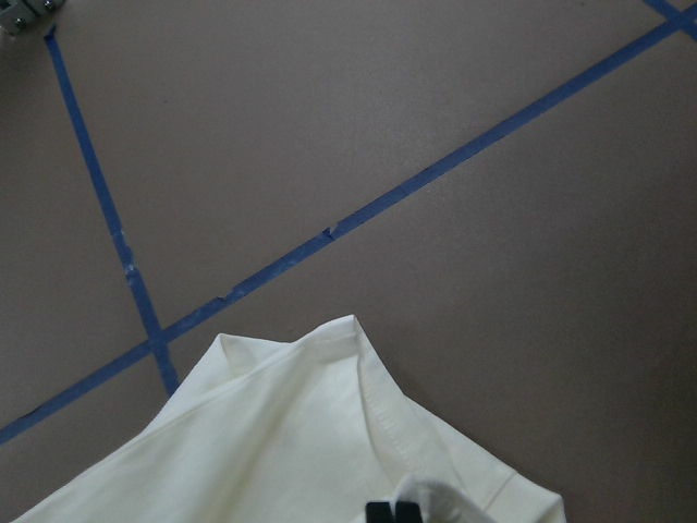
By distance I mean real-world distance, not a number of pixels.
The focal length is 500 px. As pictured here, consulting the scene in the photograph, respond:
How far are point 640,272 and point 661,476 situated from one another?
0.10m

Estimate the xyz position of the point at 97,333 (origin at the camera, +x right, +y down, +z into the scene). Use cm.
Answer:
(-16.7, 4.9, 33.4)

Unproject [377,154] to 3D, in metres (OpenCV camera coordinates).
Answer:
(0.018, -0.071, 0.337)

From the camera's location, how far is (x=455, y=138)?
32.7 centimetres

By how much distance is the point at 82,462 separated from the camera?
0.30 metres

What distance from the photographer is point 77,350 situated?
13.10 inches

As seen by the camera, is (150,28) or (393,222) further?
(150,28)

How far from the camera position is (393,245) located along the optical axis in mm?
308

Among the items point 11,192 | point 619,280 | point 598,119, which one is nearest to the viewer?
point 619,280

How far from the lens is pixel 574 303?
26.9cm

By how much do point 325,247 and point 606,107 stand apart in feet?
0.64

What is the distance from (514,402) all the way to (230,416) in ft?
0.50

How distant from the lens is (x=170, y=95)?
0.41 meters

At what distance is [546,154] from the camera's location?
307mm

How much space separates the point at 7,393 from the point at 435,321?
28.5 cm

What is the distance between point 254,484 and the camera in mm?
265

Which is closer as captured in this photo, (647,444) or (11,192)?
(647,444)

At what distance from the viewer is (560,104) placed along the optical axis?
318 mm

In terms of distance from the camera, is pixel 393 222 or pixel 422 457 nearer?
pixel 422 457

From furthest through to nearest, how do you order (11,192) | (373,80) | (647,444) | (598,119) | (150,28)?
(150,28), (11,192), (373,80), (598,119), (647,444)

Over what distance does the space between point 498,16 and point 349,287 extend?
0.733 ft

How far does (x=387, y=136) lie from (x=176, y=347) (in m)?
0.19

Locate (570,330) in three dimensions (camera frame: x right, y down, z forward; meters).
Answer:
(0.116, 0.037, 0.264)
